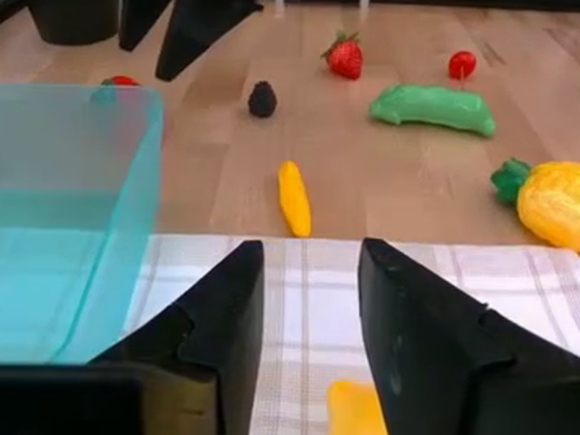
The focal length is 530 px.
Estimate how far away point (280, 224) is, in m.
0.315
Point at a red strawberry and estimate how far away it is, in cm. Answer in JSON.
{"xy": [343, 55], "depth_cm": 48.1}
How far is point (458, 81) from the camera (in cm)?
49.3
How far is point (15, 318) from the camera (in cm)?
24.8
